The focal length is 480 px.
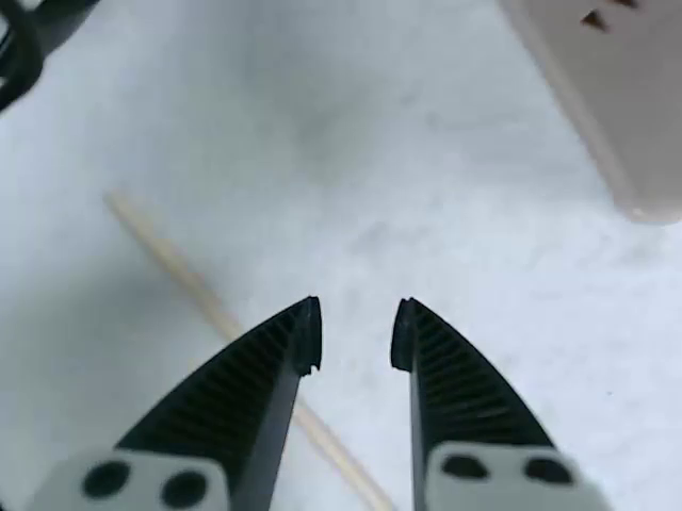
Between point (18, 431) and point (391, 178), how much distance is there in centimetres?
16.8

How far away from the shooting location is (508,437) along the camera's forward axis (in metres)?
0.083

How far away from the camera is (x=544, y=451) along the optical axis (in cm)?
7.9

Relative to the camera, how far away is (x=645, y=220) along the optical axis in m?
0.201

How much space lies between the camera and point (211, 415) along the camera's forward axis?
9.0 cm

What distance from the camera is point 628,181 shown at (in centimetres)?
19.5

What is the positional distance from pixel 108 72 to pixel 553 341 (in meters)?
0.203

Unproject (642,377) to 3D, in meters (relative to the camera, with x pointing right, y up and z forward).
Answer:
(0.120, -0.050, 0.200)

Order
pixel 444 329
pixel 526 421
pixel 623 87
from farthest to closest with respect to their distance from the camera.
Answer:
pixel 623 87 > pixel 444 329 > pixel 526 421

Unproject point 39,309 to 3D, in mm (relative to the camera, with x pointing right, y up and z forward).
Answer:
(-115, -20, 177)

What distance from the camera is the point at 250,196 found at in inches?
7.32

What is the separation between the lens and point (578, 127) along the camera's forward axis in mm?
200

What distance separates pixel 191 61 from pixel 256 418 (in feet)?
0.490

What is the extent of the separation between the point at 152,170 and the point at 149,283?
1.68 inches

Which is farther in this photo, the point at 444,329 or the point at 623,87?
the point at 623,87

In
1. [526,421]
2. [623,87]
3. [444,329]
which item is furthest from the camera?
[623,87]

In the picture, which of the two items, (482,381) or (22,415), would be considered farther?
(22,415)

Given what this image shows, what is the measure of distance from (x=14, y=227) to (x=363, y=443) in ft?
0.504

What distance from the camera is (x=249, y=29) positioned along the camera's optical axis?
0.620 ft

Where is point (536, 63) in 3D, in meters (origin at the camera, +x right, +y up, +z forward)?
(0.076, 0.080, 0.200)

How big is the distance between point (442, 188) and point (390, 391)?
8.3 cm

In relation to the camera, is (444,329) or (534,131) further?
(534,131)

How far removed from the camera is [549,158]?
0.653 feet
